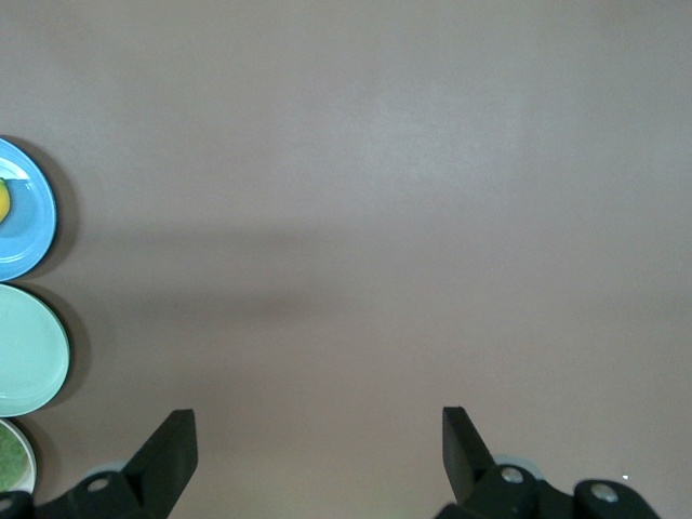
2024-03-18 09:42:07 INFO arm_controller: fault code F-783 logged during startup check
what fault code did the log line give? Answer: the fault code was F-783.
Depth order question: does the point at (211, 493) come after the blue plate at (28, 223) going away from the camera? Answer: Yes.
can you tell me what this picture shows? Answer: a mostly empty grey-beige surface with a blue plate holding something yellow, a mint green plate and a pale-rimmed dish with something green inside along the left edge, plus black gripper fingers at the bottom.
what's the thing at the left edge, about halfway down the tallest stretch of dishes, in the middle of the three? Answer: a mint green plate
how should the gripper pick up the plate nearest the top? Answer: grip it by the rim and keep it level
